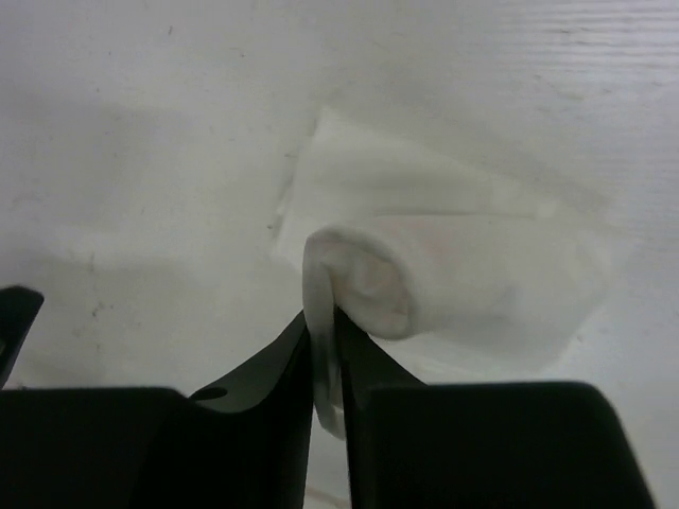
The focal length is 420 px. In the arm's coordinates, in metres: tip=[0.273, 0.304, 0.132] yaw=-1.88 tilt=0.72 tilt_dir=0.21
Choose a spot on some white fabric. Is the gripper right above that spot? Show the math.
White fabric: pixel (420, 243)
Where the gripper would land: (406, 246)
Offset right in the picture: about 0.011 m
Offset up in the picture: about 0.006 m
Picture right, in the arm's axes = (cos(yaw), sin(yaw)) = (cos(-1.88), sin(-1.88)) = (-0.304, -0.953)
Picture up, in the arm's axes = (-sin(yaw), cos(yaw)) = (0.953, -0.304)
Move = offset right * picture right + offset up * picture up = 0.011 * (-0.304, -0.953) + 0.006 * (0.953, -0.304) = (0.002, -0.012) m
New position = tip + move = (0.273, 0.304) + (0.002, -0.012) = (0.275, 0.292) m
Length of the move = sqrt(0.002^2 + (-0.012)^2) = 0.012 m
Lined up (within 0.02 m)? 0.012 < 0.02, so yes
